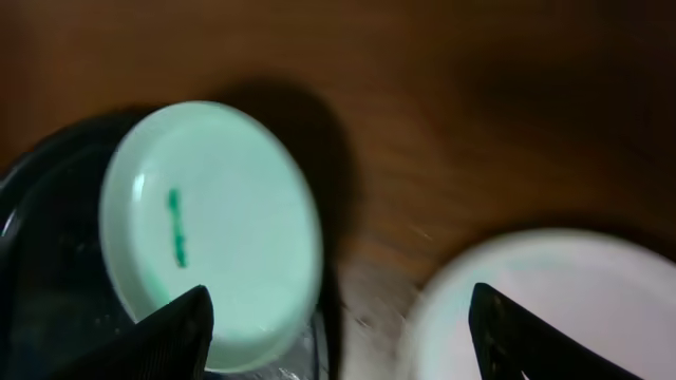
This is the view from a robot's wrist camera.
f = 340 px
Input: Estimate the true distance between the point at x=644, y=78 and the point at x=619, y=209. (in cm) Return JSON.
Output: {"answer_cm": 8.0}
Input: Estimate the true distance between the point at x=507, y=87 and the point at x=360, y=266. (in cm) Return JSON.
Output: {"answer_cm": 15.5}
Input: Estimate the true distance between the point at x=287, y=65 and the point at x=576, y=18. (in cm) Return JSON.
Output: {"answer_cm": 19.4}
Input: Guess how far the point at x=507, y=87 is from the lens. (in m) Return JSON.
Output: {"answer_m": 0.222}
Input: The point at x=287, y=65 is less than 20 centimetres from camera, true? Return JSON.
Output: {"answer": false}
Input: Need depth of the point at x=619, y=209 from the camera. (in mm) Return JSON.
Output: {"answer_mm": 204}
